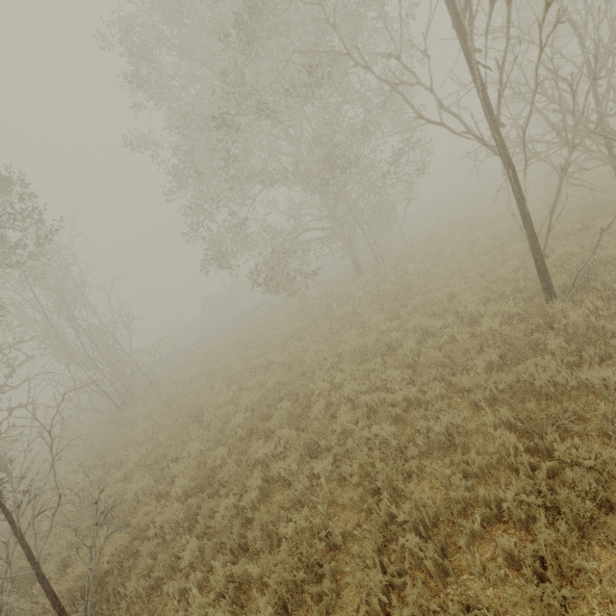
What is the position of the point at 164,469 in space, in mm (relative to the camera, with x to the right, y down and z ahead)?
(-3821, 4282, 8180)

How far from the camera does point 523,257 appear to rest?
8961 millimetres

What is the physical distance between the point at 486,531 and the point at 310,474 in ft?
9.55

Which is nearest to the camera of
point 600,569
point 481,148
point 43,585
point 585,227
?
point 600,569

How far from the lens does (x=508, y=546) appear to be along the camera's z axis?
3404 millimetres

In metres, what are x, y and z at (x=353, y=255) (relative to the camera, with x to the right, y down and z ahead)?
(2.44, -2.79, 16.41)

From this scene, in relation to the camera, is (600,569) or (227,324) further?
(227,324)

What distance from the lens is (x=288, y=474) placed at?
5.66 metres

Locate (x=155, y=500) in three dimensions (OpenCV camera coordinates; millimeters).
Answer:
(-3717, 4702, 7504)

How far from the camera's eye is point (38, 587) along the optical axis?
6.44 m

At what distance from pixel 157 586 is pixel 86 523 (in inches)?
150

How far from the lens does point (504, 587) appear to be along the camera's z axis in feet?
10.2

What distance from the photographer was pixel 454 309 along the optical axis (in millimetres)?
8023

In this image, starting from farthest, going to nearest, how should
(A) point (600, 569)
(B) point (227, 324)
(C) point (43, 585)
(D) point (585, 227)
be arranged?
(B) point (227, 324) > (D) point (585, 227) > (C) point (43, 585) > (A) point (600, 569)

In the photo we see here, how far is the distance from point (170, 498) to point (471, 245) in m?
13.2

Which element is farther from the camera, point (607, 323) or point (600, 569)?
point (607, 323)

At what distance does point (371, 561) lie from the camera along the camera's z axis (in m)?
3.72

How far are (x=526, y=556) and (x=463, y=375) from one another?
2.92m

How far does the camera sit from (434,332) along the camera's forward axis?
788 centimetres

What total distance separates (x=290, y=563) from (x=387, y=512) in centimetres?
142

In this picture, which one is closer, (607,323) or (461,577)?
(461,577)

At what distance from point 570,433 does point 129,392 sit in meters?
17.9

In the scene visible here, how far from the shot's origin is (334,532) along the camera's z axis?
4.29 metres
